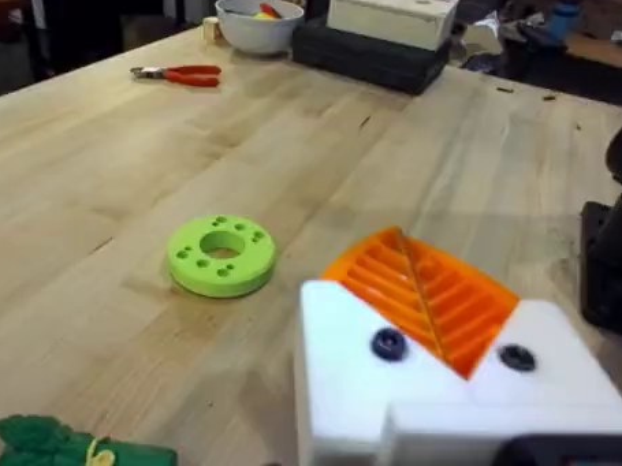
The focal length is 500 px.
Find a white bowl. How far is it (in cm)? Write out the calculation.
Location: (259, 36)
Opposite edges: (220, 25), (297, 25)
Span in pixels = 297 − 220 = 77 px
Actual span ≈ 12.8 cm
Depth = focal length × actual span / span in pixels = 500 × 12.8 / 77 = 83.1 cm
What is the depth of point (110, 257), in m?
0.42
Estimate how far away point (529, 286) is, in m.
0.44
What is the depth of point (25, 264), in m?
0.40
